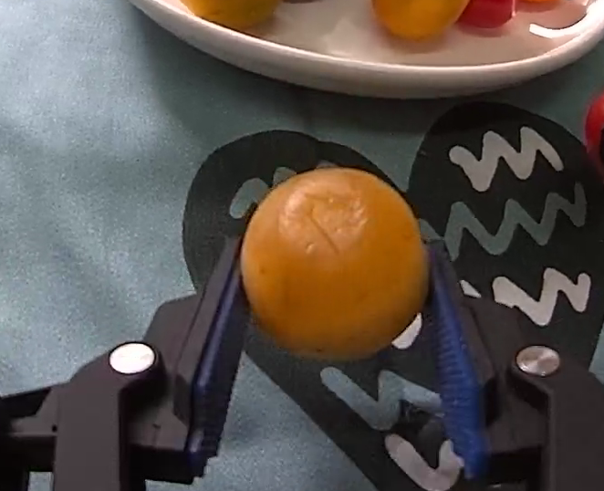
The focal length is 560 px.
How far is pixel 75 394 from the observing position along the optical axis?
76mm

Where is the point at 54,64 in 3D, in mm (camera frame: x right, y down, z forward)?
(-96, -64, 191)

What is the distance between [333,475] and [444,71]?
118mm

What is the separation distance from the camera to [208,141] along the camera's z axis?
181mm

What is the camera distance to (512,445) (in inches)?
2.86

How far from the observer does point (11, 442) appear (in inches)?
2.86

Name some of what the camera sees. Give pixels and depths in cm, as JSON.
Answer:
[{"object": "white plate", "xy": [569, 52], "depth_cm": 16.9}, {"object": "yellow-orange fruit", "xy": [330, 262], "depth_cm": 9.9}]

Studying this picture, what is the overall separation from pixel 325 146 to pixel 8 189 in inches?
4.17

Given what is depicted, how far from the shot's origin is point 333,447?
0.138 metres

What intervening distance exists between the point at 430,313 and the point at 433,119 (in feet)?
0.329

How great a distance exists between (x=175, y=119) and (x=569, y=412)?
154 millimetres

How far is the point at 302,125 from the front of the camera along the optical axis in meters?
0.187

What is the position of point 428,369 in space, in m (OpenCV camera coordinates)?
(0.034, 0.035, 0.152)

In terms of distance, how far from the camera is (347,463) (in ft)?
0.448

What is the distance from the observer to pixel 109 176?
17.0cm

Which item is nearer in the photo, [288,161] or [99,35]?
[288,161]

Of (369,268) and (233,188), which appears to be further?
(233,188)

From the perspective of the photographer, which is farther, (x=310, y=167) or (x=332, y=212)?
(x=310, y=167)
